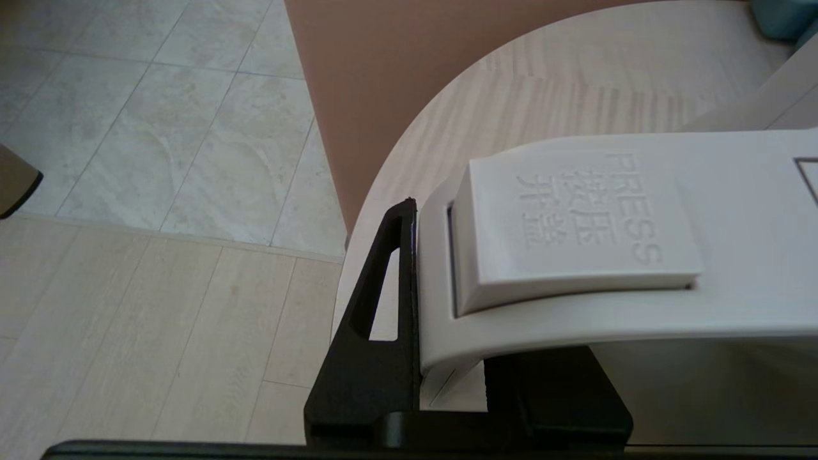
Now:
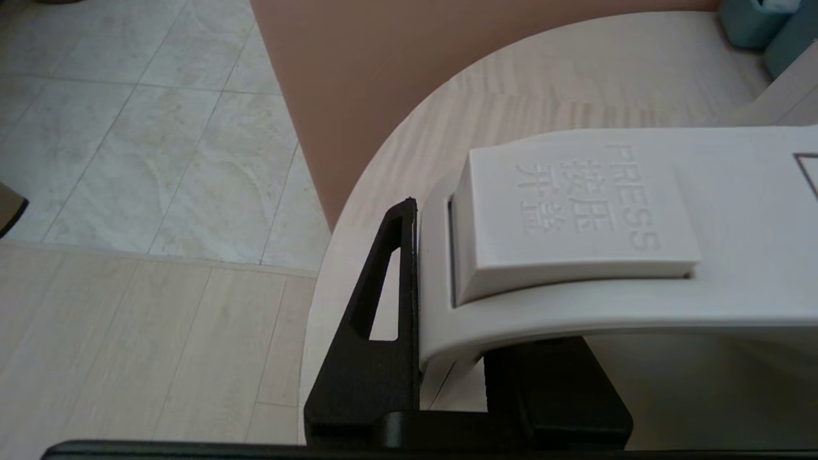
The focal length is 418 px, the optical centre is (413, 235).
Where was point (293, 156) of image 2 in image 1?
[305, 140]
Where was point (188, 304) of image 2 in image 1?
[198, 282]
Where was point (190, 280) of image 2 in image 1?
[201, 258]
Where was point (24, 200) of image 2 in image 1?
[39, 174]
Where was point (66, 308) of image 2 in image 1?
[79, 282]
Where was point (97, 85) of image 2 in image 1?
[112, 62]
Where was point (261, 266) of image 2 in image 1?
[271, 248]
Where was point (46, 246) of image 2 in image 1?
[60, 220]
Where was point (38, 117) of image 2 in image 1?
[54, 92]
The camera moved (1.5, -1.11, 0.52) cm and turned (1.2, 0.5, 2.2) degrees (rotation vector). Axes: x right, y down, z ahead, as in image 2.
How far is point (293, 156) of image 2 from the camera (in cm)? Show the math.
Same point in image 1: (305, 140)
Lens distortion: small
Without the rotation = (305, 140) rotated by (-1.2, -0.5, -2.2) degrees = (298, 153)
Disparity in x = 298 - 293 = 5 px, too small to triangulate
Estimated depth ~ 126.6 cm
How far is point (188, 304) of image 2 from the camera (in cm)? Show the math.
Same point in image 1: (198, 282)
Lens distortion: small
Without the rotation = (198, 282) rotated by (-1.2, -0.5, -2.2) degrees = (195, 299)
Disparity in x = 195 - 188 = 7 px, too small to triangulate
Estimated depth ~ 103.3 cm
